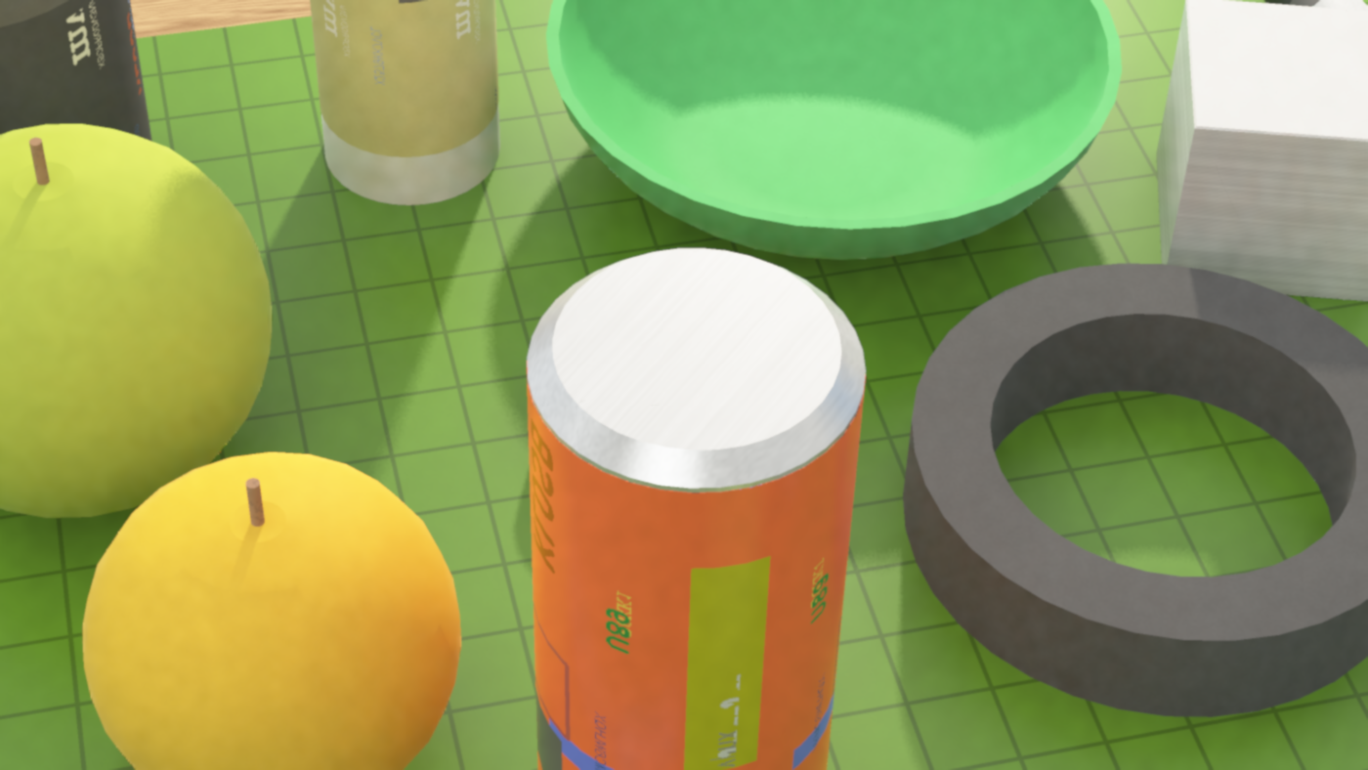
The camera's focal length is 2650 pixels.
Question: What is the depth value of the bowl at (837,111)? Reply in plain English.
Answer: I'd say 0.659 m.

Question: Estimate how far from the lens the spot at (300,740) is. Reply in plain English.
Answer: Estimated at 0.470 m.

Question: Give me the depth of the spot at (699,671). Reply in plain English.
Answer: 0.427 m.

